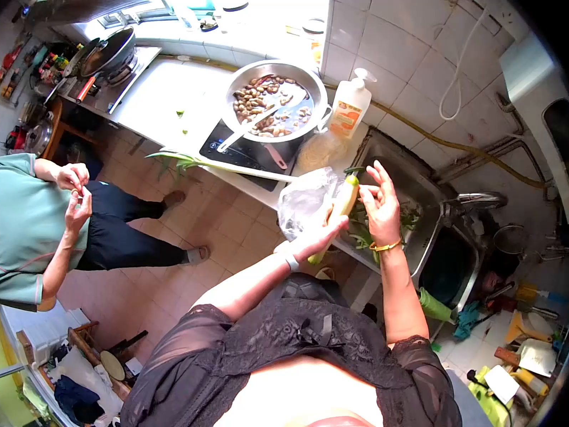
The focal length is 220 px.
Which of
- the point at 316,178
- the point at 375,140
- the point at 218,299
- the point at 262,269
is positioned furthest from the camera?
the point at 375,140

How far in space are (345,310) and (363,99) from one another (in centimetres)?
52.8

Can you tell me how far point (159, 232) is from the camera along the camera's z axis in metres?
1.447

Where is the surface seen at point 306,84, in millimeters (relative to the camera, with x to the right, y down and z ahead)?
(86, -438, 650)

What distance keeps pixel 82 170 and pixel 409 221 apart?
3.966 ft

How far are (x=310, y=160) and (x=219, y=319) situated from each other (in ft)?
1.705

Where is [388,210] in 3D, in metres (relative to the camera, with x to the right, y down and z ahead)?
(0.188, -0.007, 0.361)

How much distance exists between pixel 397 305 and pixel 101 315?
92.23 inches

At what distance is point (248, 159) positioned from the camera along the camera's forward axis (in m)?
0.670

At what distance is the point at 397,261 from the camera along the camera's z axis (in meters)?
0.355

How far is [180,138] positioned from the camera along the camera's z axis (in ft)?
2.318

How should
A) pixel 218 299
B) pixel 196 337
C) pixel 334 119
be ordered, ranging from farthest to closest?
pixel 334 119
pixel 218 299
pixel 196 337

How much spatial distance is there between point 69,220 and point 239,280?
49.2 cm

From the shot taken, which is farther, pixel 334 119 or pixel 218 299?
pixel 334 119

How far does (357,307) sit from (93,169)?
2433 millimetres

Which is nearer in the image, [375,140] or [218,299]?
[218,299]

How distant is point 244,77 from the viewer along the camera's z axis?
0.641 metres

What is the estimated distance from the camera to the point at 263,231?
147.1 cm

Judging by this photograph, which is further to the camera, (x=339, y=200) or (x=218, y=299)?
(x=339, y=200)

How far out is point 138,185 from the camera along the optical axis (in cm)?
152.3

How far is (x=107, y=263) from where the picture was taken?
60.4cm

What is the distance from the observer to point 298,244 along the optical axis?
445mm

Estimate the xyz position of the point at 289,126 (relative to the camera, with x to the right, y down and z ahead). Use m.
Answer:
(0.020, -0.271, 0.647)
